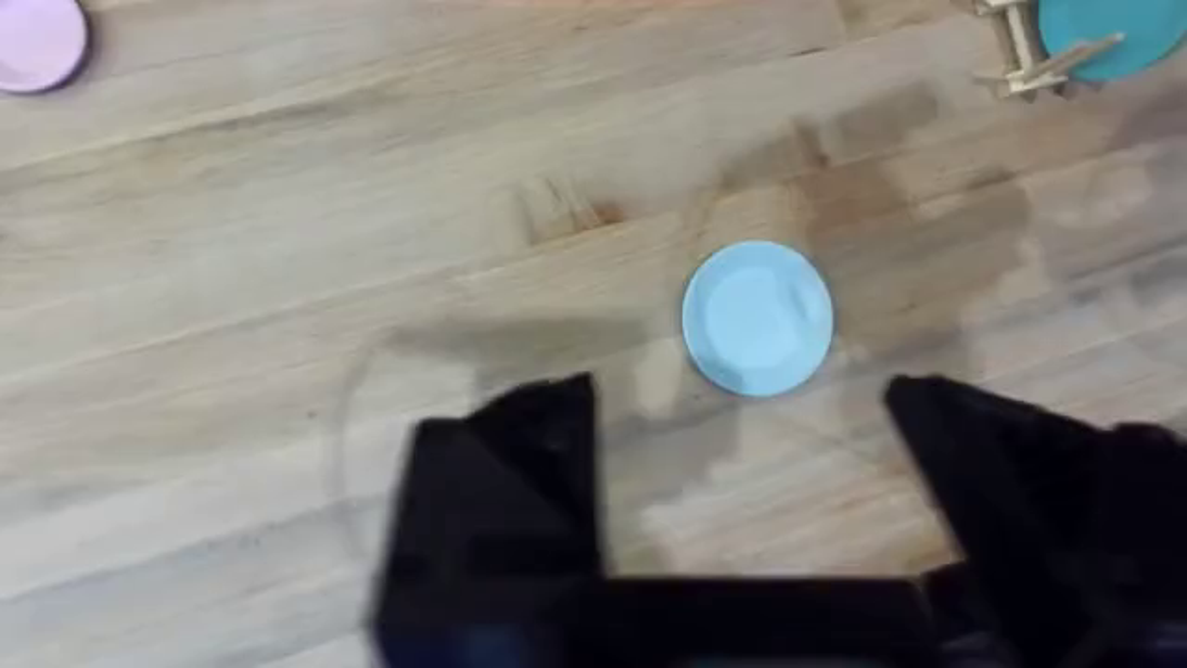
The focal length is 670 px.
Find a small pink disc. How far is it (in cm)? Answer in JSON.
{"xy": [38, 43], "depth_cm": 45.2}
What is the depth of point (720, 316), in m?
0.50
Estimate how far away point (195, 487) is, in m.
0.46
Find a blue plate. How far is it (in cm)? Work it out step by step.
Position in the image: (759, 321)
Opposite edges: (758, 240), (758, 396)
Size in the image = 396 - 240 = 156 px
True size ≈ 11.5 cm
Distance from the camera = focal length · true size / size in the image = 670 · 11.5 / 156 = 49.4 cm
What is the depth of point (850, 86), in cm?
52.1
